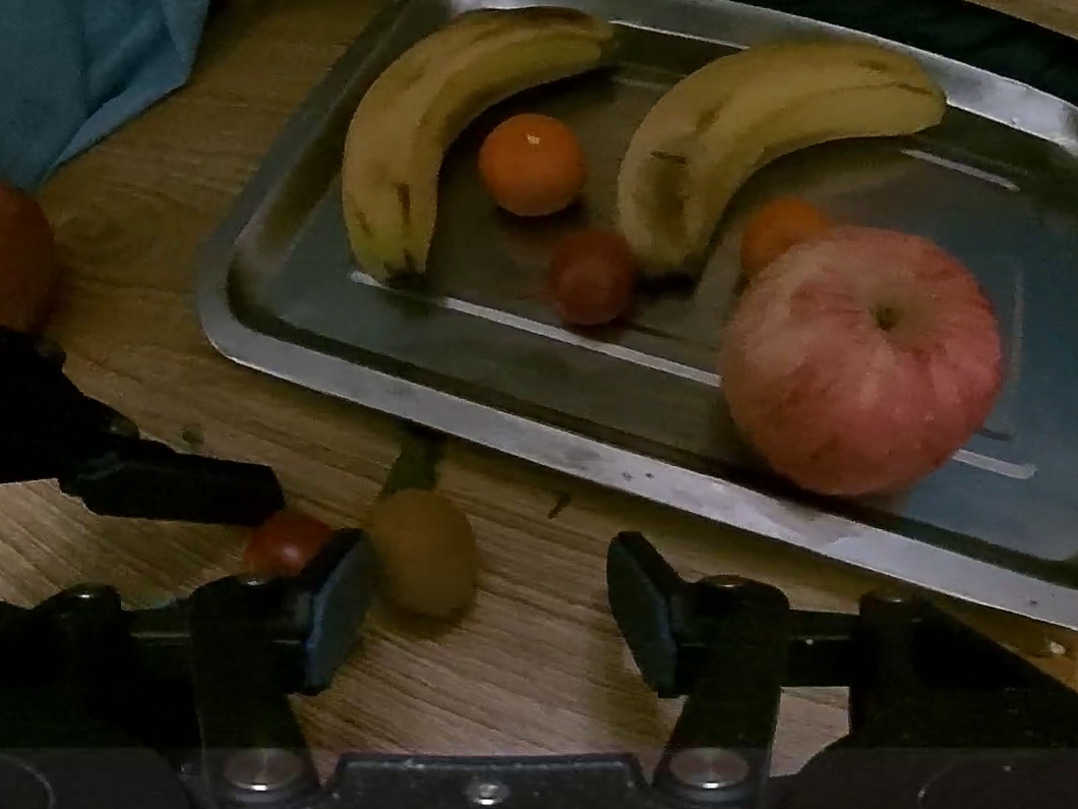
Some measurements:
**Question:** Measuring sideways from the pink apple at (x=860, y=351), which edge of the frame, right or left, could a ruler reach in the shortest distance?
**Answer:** Right.

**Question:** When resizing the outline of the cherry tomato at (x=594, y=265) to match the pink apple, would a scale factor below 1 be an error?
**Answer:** Yes.

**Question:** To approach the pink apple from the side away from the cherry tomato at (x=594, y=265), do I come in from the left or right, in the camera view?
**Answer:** Right.

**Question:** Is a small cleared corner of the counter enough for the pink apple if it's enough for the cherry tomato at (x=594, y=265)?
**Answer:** No.

